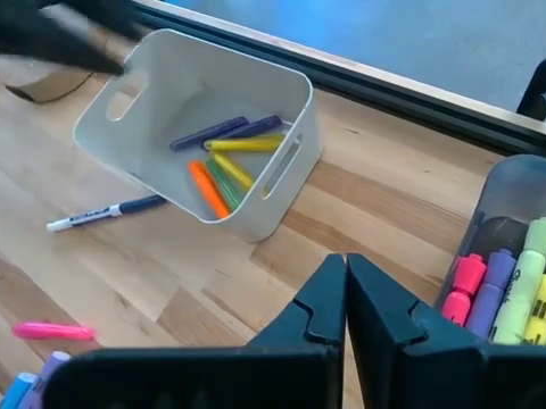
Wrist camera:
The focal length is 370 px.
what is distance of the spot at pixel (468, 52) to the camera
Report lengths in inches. about 51.2 inches
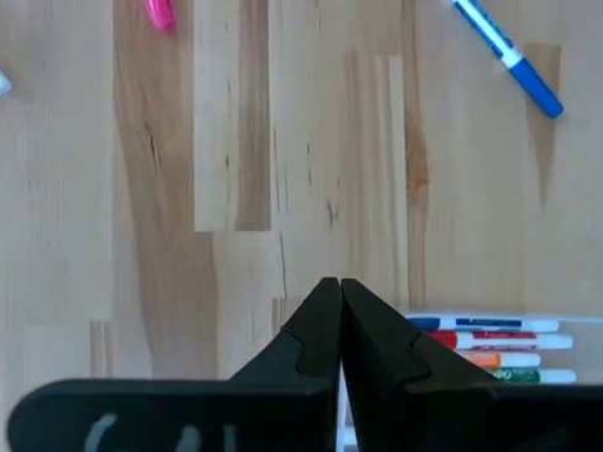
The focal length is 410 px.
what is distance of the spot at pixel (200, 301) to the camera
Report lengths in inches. about 9.1 inches
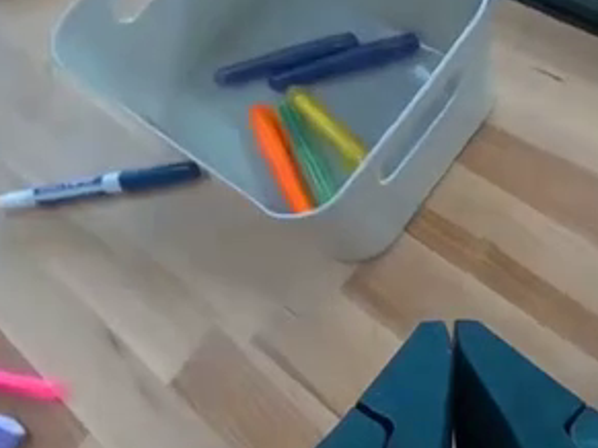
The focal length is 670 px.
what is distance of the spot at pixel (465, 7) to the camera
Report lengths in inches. about 11.8 inches
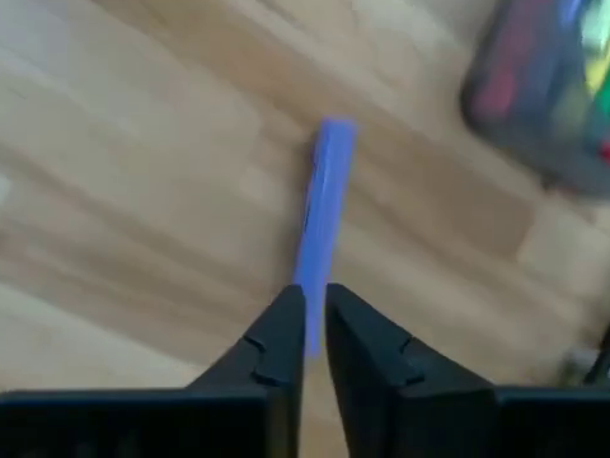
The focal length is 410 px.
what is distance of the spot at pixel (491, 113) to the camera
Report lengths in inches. about 8.8 inches
